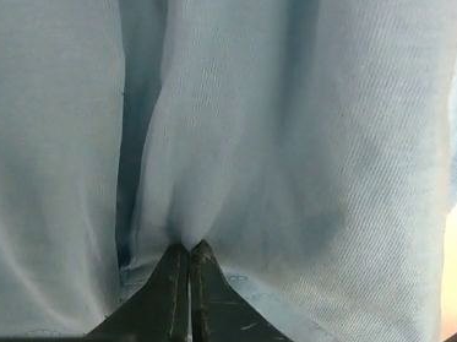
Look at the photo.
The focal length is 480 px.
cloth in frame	yep
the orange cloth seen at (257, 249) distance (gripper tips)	orange cloth not visible
